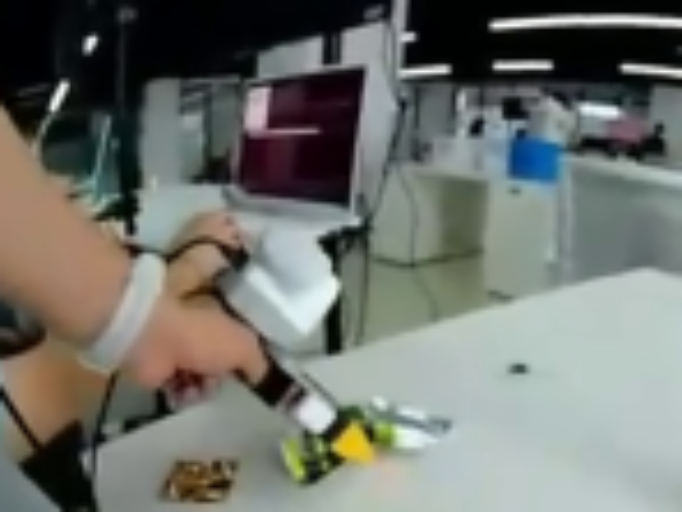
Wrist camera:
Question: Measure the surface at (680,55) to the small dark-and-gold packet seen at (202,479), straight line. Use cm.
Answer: 616.7 centimeters.

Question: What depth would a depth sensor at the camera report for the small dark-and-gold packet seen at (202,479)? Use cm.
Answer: 43.2 centimeters.

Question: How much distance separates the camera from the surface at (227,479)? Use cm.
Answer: 42.8 centimeters.

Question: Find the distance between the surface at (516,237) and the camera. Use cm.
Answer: 302.2 centimeters.

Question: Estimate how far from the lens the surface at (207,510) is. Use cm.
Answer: 39.0 centimeters.

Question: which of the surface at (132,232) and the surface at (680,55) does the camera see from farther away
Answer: The surface at (680,55).

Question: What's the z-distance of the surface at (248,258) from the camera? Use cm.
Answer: 37.0 centimeters.

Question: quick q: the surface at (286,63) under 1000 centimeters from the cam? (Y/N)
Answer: Y.

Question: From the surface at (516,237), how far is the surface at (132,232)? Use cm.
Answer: 218.1 centimeters.

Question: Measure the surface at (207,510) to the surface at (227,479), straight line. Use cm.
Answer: 4.1 centimeters.

